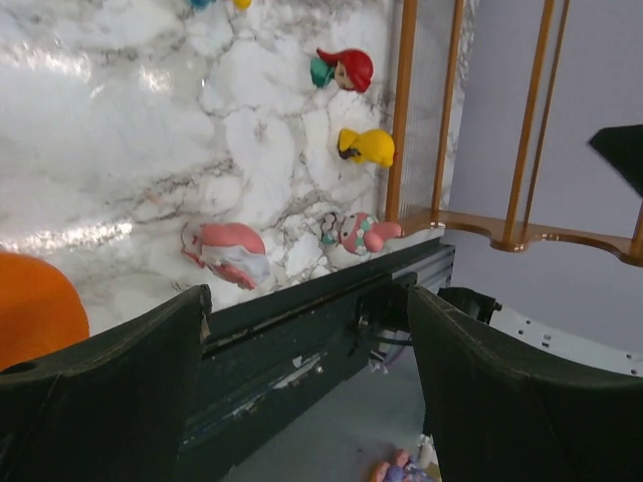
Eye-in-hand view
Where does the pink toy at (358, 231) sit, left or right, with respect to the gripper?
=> right
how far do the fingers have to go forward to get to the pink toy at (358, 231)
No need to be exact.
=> approx. 0.18 meters
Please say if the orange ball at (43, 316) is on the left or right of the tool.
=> left
